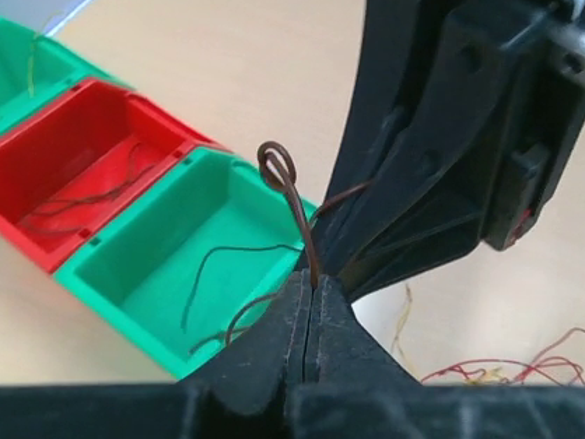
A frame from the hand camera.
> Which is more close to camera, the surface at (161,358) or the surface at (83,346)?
The surface at (161,358) is in front.
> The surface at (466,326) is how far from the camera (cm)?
Looks like 42.9 centimetres.
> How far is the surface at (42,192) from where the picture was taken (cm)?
Around 47.8 centimetres.
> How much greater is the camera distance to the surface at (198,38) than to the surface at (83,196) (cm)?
Close to 12.1 centimetres.
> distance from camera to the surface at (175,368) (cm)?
It's about 33.2 centimetres away.
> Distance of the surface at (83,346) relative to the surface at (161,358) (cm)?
Somewhere around 11.6 centimetres.
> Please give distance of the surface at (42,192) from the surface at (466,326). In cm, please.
Straight line: 36.9 centimetres.
